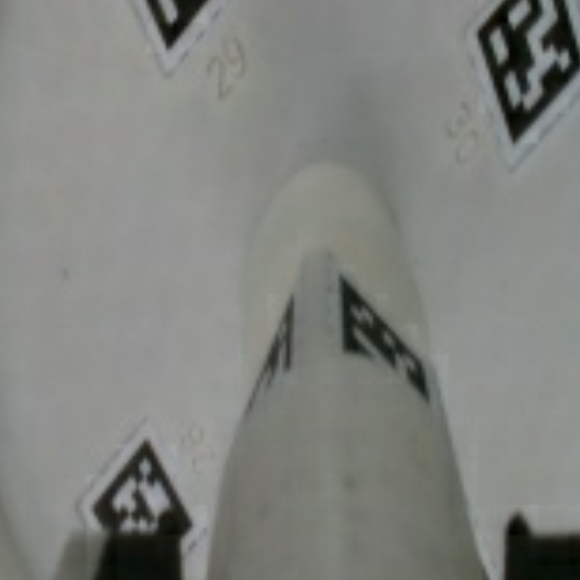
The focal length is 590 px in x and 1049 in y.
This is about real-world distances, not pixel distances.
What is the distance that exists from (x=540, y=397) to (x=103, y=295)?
119 millimetres

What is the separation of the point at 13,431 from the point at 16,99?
0.051 m

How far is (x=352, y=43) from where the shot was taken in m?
0.142

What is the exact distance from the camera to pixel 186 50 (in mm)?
141

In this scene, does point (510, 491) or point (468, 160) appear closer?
point (468, 160)

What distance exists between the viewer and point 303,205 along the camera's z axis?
5.62 inches

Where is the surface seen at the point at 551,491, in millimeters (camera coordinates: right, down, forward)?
(75, 33, 171)

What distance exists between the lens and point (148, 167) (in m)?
0.147

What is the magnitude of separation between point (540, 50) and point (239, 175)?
76 mm

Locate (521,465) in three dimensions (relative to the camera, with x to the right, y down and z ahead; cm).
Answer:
(6.6, 2.8, 16.9)

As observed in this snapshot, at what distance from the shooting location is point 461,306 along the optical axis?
0.158 m

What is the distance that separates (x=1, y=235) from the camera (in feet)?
0.491

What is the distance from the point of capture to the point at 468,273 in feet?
0.512

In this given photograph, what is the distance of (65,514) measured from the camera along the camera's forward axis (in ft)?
0.549

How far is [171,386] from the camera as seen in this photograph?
0.160m

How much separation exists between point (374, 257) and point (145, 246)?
0.061 metres

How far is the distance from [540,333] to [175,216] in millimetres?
99

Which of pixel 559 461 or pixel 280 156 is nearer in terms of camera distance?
pixel 280 156

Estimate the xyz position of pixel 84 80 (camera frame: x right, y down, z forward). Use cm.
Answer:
(-4.9, -2.8, 14.2)

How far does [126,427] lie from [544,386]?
11.5 cm
